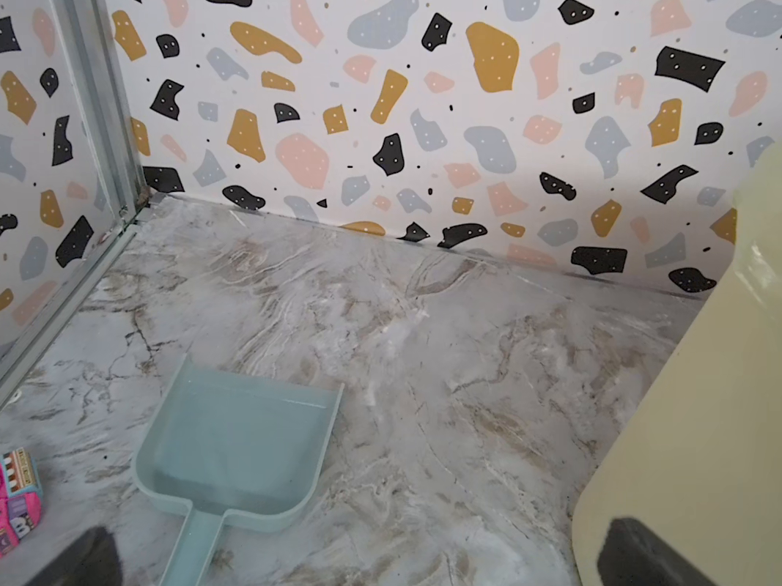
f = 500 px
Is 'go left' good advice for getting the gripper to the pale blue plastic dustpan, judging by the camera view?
yes
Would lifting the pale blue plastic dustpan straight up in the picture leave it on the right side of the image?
no
